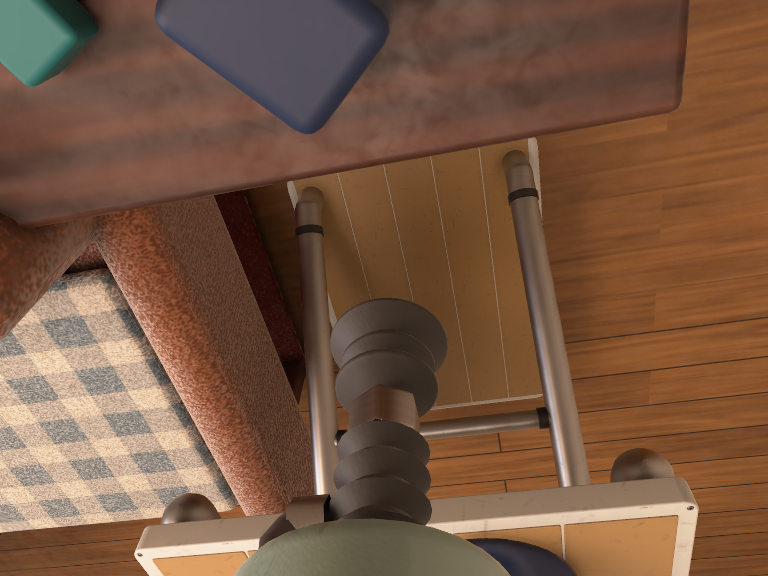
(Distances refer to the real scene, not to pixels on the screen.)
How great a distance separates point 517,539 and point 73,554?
94.81 inches

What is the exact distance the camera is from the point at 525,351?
4.703 ft

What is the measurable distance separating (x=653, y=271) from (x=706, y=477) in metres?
0.866

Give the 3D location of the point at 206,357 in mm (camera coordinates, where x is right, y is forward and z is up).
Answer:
(-272, 894, -107)

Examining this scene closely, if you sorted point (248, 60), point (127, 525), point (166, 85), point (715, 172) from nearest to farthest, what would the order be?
point (248, 60), point (166, 85), point (715, 172), point (127, 525)

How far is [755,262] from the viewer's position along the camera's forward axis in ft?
4.685

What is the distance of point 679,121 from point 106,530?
230.2 cm

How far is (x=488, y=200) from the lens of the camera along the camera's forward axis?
1.209 meters

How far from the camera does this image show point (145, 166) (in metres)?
0.571

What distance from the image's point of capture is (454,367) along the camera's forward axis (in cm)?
147.2

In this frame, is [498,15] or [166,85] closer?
[498,15]

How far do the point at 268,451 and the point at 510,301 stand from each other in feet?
2.103

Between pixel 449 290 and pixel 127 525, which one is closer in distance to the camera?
pixel 449 290

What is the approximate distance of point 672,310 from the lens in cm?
151.9

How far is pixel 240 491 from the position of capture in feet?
3.466

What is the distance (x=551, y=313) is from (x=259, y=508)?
2.101ft

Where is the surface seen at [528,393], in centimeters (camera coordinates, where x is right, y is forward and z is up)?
(37.5, 151.2, -27.4)

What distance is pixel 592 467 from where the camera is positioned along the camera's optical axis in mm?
1879

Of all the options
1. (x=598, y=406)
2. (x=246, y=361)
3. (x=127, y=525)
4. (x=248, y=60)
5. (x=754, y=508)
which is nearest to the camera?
(x=248, y=60)

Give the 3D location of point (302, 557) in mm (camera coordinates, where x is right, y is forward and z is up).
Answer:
(-9, 66, -30)

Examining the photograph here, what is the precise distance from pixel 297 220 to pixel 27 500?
2.662ft

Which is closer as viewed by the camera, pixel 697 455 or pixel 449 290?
pixel 449 290

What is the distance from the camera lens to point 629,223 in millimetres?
1382
